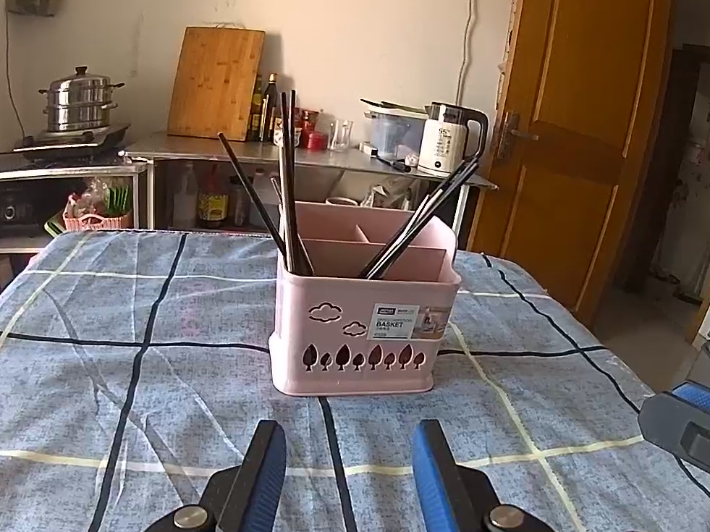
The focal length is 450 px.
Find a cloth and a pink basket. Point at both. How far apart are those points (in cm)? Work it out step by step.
Cloth: pixel (122, 357), depth ≈ 36.9 cm
Pink basket: pixel (383, 328), depth ≈ 36.5 cm
Difference across the image ≈ 23.8 cm
Depth difference = 36.9 - 36.5 = 0.4 cm
Total distance = sqrt(difference across the image^2 + depth difference^2) = sqrt(23.8^2 + 0.4^2) = 23.8 cm
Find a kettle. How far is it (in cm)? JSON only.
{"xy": [444, 135], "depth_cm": 130.6}
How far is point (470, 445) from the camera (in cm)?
34.5
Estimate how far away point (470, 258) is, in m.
0.72
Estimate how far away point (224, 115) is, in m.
1.48
